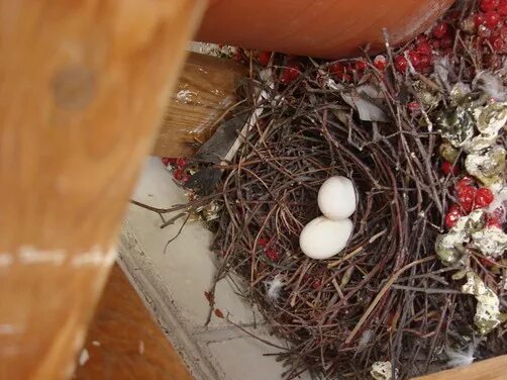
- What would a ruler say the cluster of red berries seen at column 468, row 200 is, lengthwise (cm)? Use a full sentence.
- From one end to the other, the cluster of red berries seen at column 468, row 200 is roughly 3.4 centimeters.
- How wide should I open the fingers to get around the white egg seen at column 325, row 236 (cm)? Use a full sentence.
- In reality, the white egg seen at column 325, row 236 is 2.8 centimeters wide.
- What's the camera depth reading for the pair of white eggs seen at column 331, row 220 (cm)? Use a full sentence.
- The pair of white eggs seen at column 331, row 220 lies at roughly 61.9 centimeters from the camera.
